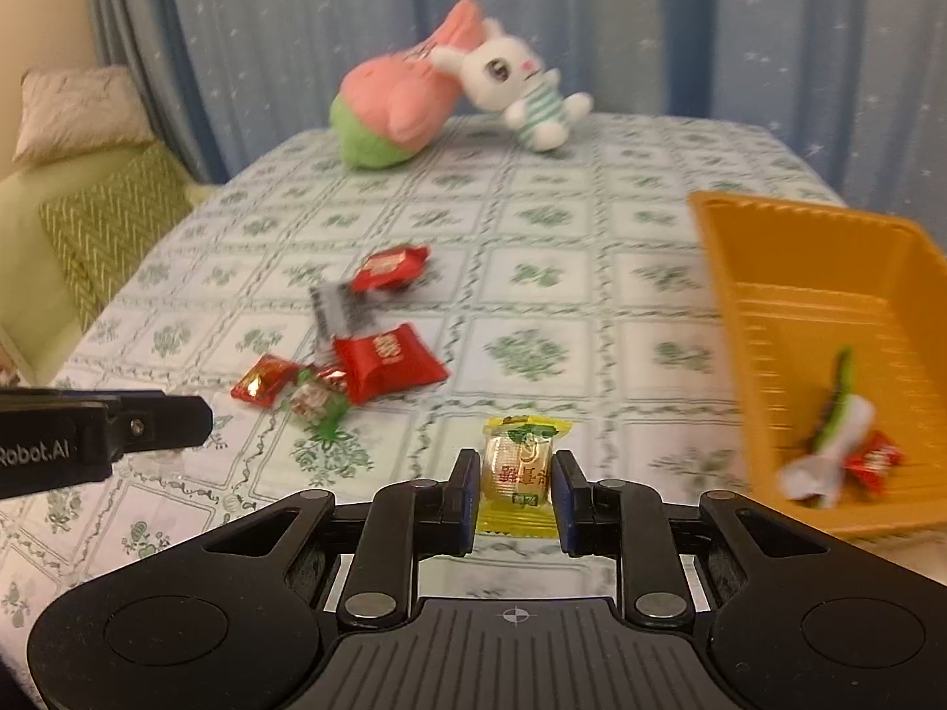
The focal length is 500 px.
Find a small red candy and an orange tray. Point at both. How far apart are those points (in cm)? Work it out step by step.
Small red candy: at (389, 361), depth ≈ 28.2 cm
Orange tray: at (808, 281), depth ≈ 34.5 cm
Difference across the image ≈ 31.3 cm
Depth difference = 34.5 - 28.2 = 6.3 cm
Distance = √(difference across the image² + depth difference²) = √(31.3² + 6.3²) = 31.9 cm
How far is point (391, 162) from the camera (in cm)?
55.5
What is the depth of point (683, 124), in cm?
67.0
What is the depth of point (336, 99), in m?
0.531
